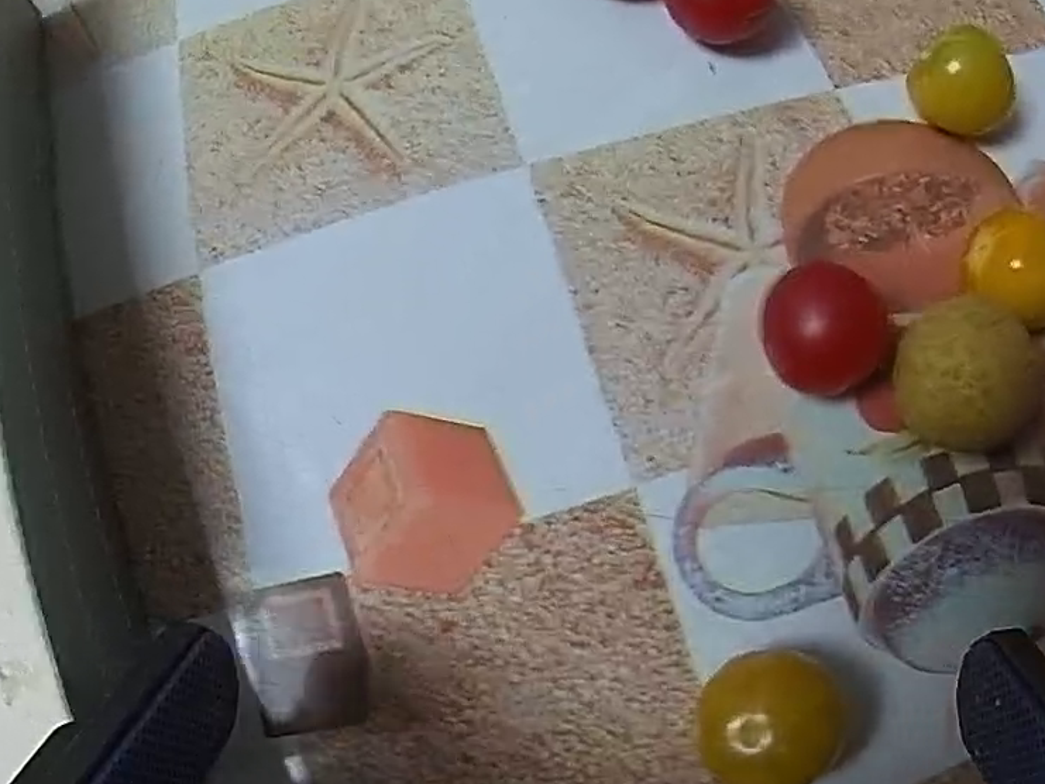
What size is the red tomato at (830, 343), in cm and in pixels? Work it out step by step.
Actual span ≈ 2.2 cm
Edges: (793, 268), (854, 389)
Span in pixels = √((854 - 793)² + (389 - 268)²) = 136 px
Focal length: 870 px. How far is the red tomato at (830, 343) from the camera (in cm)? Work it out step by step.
Depth = focal length × actual span / span in pixels = 870 × 2.2 / 136 = 14.1 cm
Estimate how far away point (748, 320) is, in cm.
15.2
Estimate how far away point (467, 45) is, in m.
0.171
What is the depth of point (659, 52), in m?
0.170
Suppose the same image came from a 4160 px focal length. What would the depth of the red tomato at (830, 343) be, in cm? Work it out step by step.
Depth = focal length × actual span / span in pixels = 4160 × 2.2 / 136 = 67.3 cm
